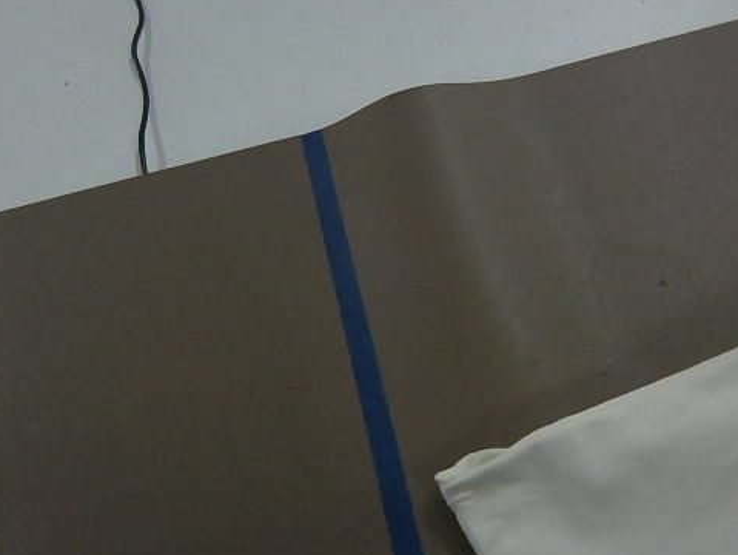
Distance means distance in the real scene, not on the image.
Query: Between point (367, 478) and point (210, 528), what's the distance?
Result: 5.9 cm.
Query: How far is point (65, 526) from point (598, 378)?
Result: 20.3 cm.
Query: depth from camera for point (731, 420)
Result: 24.9 cm.
